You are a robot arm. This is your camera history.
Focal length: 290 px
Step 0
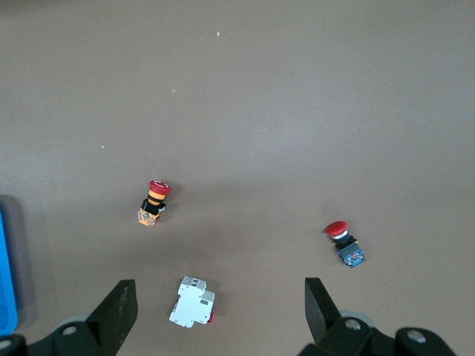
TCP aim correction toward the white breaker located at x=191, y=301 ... left: 2.8 in and down: 7.8 in
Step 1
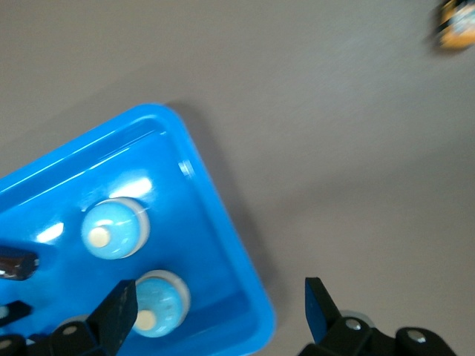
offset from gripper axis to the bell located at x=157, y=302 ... left: 2.6 in and down: 2.9 in
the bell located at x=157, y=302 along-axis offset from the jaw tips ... 4.2 in
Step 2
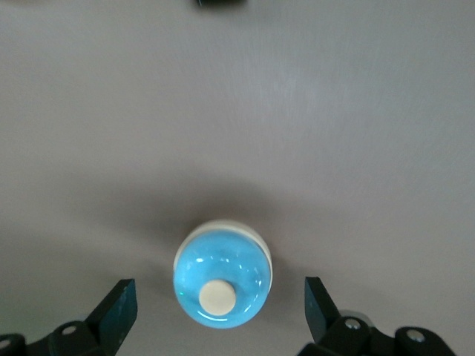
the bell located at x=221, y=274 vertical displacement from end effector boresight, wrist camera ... up: 0.4 in
